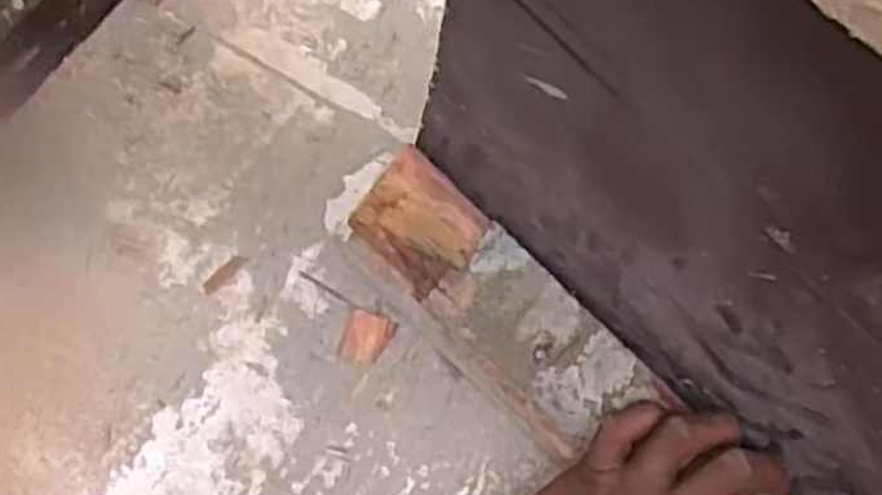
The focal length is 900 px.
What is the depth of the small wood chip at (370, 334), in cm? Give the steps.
Endpoints: (373, 313), (357, 365)
Physical span ≈ 3.2 cm
Apparent span = √((373 - 357)² + (365 - 313)²) = 54 px
Depth = focal length × physical span / apparent span = 900 × 3.2 / 54 = 53.3 cm
